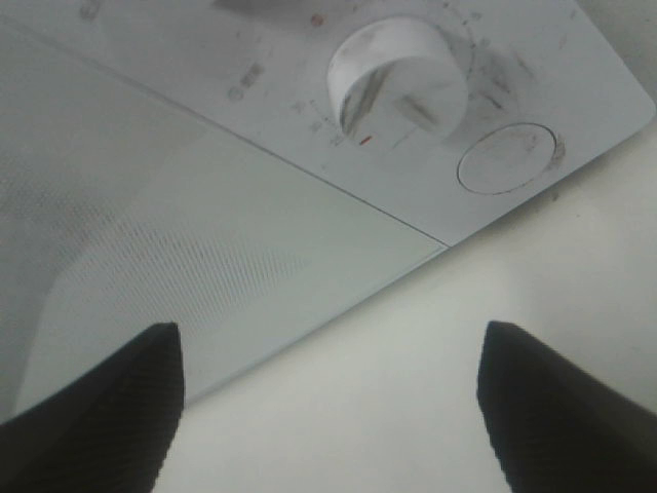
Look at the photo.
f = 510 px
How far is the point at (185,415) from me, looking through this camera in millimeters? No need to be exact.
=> 354
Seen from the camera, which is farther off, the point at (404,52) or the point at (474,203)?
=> point at (474,203)
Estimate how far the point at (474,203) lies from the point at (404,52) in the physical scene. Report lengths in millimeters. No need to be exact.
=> 93
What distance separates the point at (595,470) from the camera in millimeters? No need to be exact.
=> 75
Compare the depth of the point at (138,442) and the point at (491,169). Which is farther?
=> point at (491,169)
